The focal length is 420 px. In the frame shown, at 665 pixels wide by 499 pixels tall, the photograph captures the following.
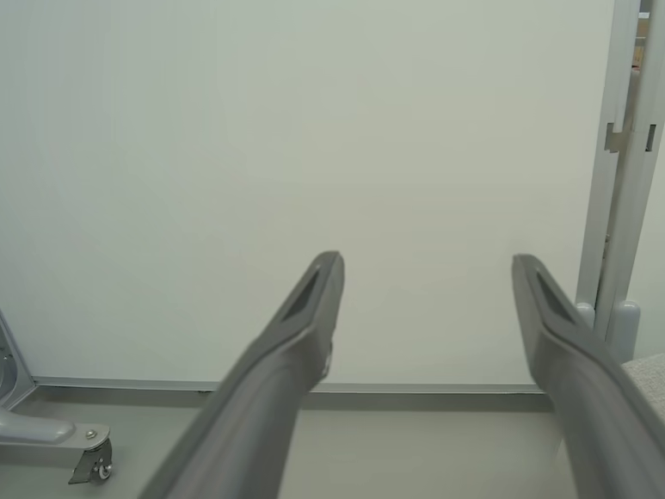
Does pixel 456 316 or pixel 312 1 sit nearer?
pixel 312 1

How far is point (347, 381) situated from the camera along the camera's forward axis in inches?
28.48

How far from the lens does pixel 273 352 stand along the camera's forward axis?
8.2 centimetres

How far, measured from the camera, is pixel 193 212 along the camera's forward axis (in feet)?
2.155

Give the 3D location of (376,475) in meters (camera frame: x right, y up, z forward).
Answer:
(0.068, -0.352, 0.640)

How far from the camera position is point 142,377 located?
2.636ft

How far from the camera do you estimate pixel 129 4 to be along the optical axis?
21.84 inches

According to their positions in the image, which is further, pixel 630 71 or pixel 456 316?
pixel 456 316

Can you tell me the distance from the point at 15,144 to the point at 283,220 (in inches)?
15.42

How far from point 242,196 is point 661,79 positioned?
56.9 cm

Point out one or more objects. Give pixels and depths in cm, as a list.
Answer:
- upright post (638, 176): 49.7 cm

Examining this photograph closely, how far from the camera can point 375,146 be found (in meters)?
0.562

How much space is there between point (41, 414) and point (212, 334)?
39.4 centimetres

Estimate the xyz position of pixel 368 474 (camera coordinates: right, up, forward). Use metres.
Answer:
(0.056, -0.351, 0.643)

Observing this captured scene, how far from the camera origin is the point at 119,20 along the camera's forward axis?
56.6 centimetres

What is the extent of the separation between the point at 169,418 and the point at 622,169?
864 mm

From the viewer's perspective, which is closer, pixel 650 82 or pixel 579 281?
pixel 650 82

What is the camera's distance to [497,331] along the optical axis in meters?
0.630
